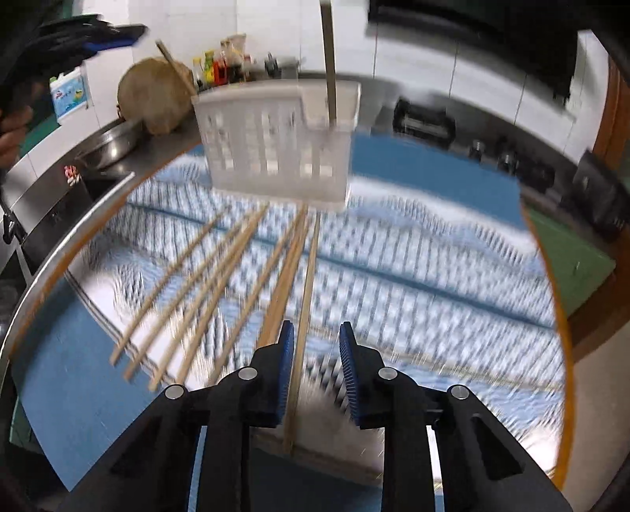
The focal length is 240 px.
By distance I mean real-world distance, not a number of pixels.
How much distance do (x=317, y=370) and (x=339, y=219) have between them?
171 mm

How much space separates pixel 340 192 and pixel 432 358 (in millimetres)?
203

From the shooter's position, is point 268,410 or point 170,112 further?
point 170,112

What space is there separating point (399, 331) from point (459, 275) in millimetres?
98

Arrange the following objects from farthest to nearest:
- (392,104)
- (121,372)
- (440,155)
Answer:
(392,104) > (440,155) > (121,372)

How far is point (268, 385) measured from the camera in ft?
0.25

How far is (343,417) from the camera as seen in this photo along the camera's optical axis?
15.0 cm

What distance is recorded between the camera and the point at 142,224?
0.938 ft

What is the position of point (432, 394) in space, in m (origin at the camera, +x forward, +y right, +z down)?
(0.071, 0.043, 0.045)

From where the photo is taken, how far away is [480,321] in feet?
0.63

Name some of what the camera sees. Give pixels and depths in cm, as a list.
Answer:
- single chopstick (305, 292): 21.8 cm
- patterned blue-and-white cloth (414, 276): 22.5 cm
- white slotted utensil holder (276, 146): 23.7 cm

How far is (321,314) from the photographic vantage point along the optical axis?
0.669ft

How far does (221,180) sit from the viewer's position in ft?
0.98

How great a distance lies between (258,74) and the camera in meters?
0.68

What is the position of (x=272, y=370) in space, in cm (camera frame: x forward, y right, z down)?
(8.4, -1.5, 3.8)

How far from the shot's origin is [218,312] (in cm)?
20.4

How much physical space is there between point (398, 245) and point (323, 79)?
0.98 metres

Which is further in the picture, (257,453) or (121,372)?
(121,372)
